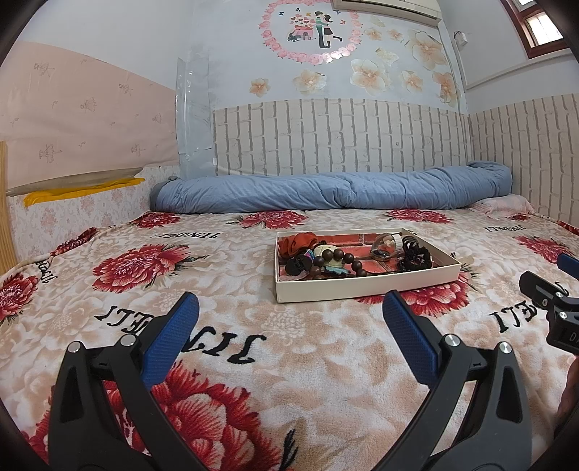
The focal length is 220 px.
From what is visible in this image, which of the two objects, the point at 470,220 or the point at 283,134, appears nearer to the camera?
the point at 470,220

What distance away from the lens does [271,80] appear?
47.34 inches

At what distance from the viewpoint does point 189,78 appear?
1.194 m

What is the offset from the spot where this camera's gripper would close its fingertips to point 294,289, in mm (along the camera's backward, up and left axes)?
(-172, -46, -7)

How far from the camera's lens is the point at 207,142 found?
1331 millimetres

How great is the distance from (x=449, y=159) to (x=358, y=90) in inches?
31.15

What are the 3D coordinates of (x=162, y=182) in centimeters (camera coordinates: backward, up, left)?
(-109.2, 27.2, 71.2)

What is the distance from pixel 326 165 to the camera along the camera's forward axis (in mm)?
1329

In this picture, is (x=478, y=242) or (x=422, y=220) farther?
(x=422, y=220)

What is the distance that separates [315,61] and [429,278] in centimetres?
144.1

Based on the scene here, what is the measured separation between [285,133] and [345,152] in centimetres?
38.9

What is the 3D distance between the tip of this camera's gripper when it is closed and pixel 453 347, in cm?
9.6

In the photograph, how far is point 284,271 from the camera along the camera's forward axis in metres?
0.406

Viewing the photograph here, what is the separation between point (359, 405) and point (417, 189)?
97.9 centimetres

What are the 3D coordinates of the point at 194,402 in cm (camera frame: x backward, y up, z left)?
(-14.2, -15.2, 8.5)

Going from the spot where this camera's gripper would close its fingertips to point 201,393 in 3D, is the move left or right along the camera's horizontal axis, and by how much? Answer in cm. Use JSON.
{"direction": "left", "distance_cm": 8.1}

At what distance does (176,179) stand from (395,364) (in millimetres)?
1267

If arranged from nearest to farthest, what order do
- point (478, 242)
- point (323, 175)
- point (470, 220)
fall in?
point (478, 242) < point (470, 220) < point (323, 175)

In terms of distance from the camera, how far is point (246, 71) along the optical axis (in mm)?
1192

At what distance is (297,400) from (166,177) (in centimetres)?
134.2

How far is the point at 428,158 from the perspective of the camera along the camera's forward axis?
1.238 m

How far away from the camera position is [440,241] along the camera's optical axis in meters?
0.505

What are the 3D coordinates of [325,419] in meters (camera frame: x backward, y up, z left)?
(-0.132, -0.153, -0.029)

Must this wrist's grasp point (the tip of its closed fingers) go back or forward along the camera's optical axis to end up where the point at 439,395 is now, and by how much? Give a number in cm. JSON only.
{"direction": "back", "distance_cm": 9.3}

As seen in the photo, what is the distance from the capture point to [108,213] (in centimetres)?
72.4

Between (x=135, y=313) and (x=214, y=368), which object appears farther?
(x=135, y=313)

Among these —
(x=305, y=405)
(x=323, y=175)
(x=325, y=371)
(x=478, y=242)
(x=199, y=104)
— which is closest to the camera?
(x=305, y=405)
